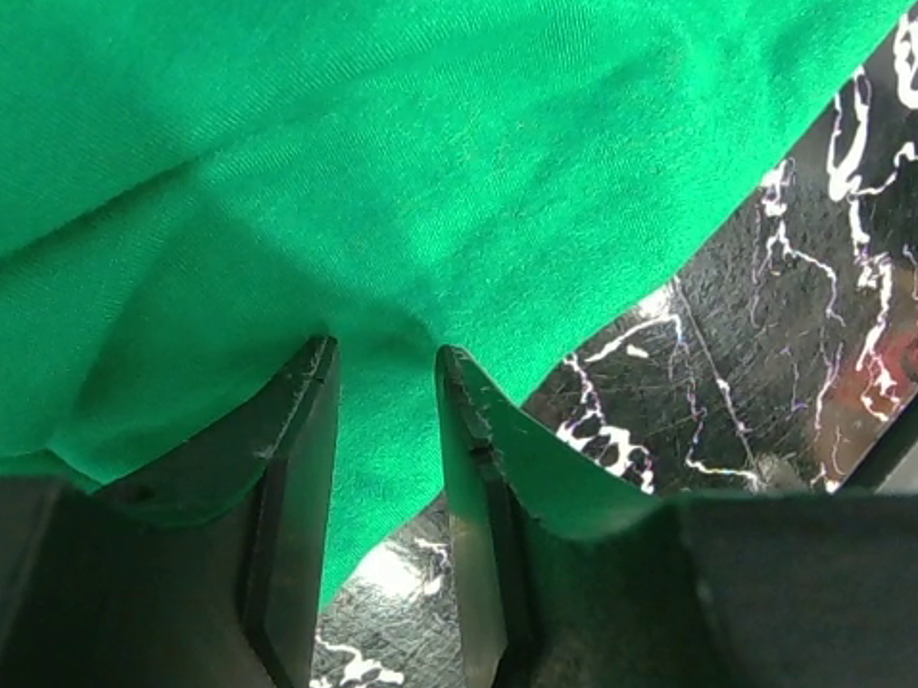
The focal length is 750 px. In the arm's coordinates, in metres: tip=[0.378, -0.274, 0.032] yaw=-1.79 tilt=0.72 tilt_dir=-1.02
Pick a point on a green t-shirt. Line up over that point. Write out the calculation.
Green t-shirt: pixel (169, 87)
Going straight down, the gripper lands at: (374, 353)
Error right in the picture ≈ -0.037 m
Error up in the picture ≈ 0.057 m
Picture right, in the arm's axes = (cos(yaw), sin(yaw)) = (cos(-1.79), sin(-1.79)) = (-0.217, -0.976)
Picture up, in the arm's axes = (-sin(yaw), cos(yaw)) = (0.976, -0.217)
Move = error right * picture right + error up * picture up = -0.037 * (-0.217, -0.976) + 0.057 * (0.976, -0.217) = (0.064, 0.024) m
New position = tip + move = (0.378, -0.274) + (0.064, 0.024) = (0.442, -0.250) m
Distance to move = sqrt(0.064^2 + 0.024^2) = 0.068 m
Lined up to begin with (within 0.02 m)? 0.068 >= 0.02, so no
